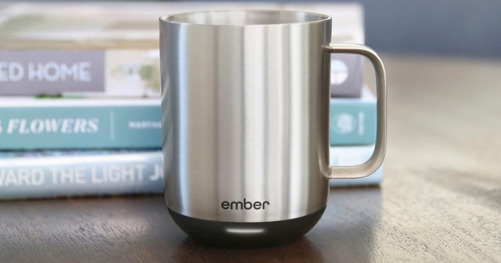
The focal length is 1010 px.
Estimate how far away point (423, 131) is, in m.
0.706
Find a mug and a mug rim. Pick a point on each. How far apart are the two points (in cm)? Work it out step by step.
Mug: at (251, 122), depth: about 45.0 cm
Mug rim: at (187, 14), depth: about 48.8 cm
Gap in the image plane: about 6.1 cm
Depth gap = 48.8 - 45.0 = 3.8 cm
Distance = sqrt(gap in the image plane^2 + depth gap^2) = sqrt(6.1^2 + 3.8^2) = 7.2 cm
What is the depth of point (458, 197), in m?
0.557
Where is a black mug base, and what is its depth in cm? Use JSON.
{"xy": [246, 230], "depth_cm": 46.2}
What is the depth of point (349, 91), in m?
0.581
